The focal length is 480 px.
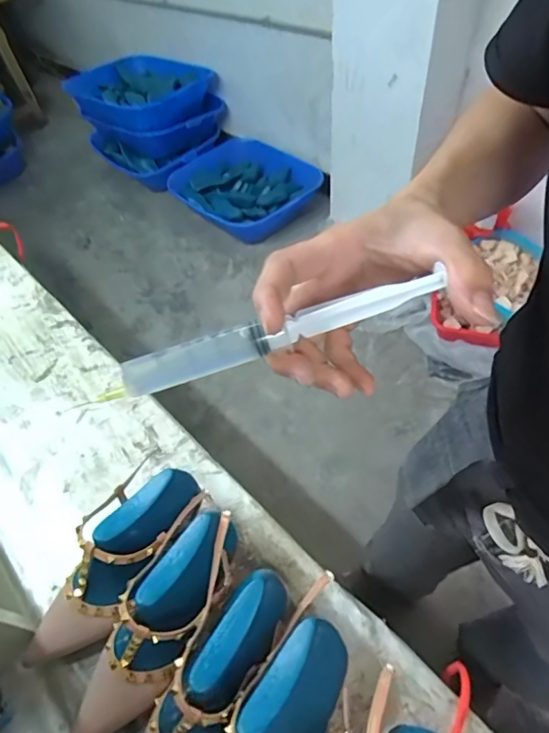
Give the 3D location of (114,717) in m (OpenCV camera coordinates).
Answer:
(-0.162, 0.353, 0.500)

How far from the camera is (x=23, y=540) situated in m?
0.634

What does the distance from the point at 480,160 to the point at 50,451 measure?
2.174 feet

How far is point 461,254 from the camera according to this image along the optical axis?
0.809 ft

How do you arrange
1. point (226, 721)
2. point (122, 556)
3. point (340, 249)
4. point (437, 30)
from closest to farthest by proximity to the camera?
point (340, 249) < point (226, 721) < point (122, 556) < point (437, 30)

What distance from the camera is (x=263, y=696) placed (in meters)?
0.422

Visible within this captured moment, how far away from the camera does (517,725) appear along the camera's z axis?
0.990 meters

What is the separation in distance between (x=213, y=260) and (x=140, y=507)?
1.395m

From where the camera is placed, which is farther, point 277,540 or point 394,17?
point 394,17

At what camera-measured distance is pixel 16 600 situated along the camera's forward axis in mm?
586

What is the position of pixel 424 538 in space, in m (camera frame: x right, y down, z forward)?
(0.200, 0.227, 0.658)

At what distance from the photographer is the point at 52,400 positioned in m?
0.760

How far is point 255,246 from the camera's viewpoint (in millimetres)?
1799

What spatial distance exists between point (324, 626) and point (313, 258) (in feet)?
1.178

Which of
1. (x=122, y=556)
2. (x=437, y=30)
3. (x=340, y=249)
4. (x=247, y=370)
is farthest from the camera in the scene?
(x=247, y=370)

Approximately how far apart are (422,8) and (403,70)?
13.8 centimetres

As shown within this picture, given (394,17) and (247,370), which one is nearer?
(394,17)

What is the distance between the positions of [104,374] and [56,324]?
157 mm

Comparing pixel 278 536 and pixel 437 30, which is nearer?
pixel 278 536

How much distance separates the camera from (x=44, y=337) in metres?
0.830

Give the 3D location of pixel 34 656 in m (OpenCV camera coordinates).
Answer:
(-0.265, 0.319, 0.539)

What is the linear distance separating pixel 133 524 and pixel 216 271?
129.7 cm

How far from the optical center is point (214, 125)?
1.994 metres
